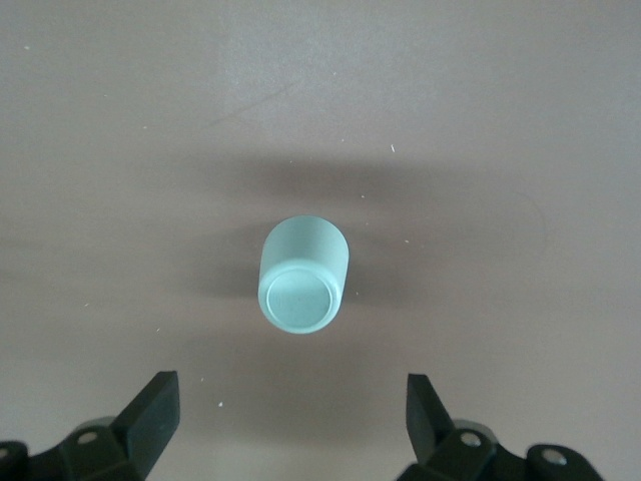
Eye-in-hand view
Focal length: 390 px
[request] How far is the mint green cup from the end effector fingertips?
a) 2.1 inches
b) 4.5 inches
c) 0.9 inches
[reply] b)
